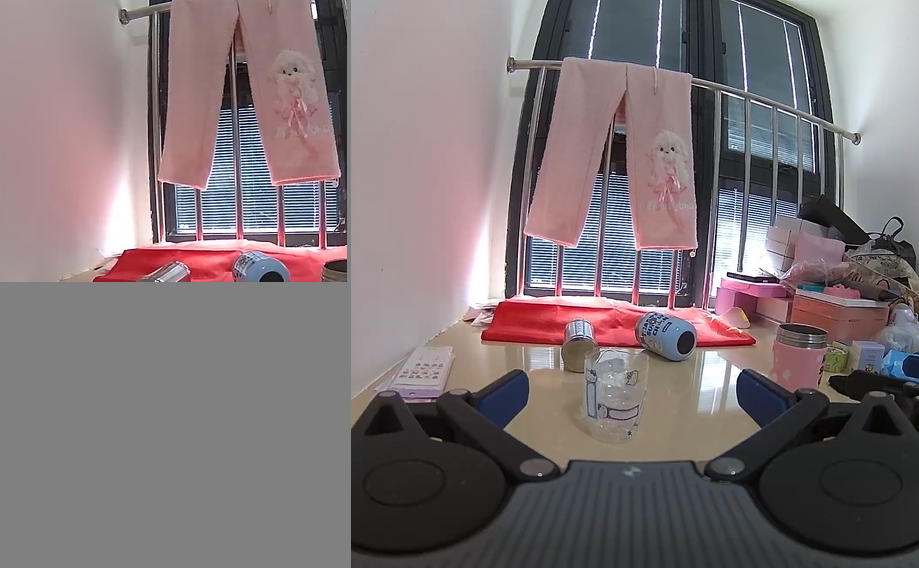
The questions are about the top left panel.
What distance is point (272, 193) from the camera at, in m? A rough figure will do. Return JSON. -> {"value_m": 1.08}
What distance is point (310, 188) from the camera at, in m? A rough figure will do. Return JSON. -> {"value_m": 1.06}
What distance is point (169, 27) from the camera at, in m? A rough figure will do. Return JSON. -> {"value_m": 1.26}
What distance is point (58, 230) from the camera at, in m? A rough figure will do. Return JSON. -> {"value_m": 0.84}
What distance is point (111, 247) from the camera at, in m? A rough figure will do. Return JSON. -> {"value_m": 1.09}
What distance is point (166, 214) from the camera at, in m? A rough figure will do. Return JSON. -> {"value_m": 1.22}
